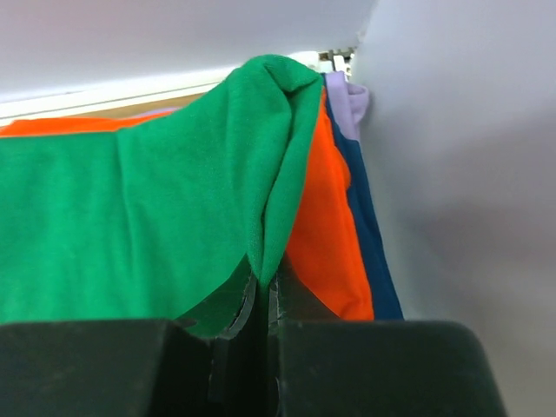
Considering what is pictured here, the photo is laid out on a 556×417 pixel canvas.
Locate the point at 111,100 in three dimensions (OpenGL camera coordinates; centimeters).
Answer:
(-13.7, 9.0, -27.7)

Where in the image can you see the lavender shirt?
(347, 95)

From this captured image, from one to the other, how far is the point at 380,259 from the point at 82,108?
259mm

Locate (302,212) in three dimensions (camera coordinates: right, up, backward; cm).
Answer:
(1.2, -0.1, -18.3)

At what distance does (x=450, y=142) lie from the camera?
0.610ft

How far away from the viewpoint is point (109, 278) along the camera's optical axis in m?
0.16

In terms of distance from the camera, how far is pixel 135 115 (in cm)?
27.7

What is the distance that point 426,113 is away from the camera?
204 millimetres

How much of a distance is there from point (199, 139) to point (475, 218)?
0.480ft

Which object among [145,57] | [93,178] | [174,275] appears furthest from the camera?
[145,57]

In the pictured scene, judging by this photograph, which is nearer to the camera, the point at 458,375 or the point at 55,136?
the point at 458,375

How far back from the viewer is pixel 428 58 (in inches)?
7.49

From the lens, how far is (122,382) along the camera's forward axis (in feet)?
0.10

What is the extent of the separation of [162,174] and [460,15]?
6.41 inches

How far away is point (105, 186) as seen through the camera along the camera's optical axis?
0.589ft

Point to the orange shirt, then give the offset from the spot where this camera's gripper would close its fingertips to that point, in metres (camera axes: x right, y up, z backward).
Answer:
(325, 234), offset (0.029, 0.007, -0.033)

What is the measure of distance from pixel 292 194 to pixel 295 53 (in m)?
0.19

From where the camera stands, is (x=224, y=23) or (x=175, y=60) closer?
(x=224, y=23)

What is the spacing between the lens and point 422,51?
0.20m
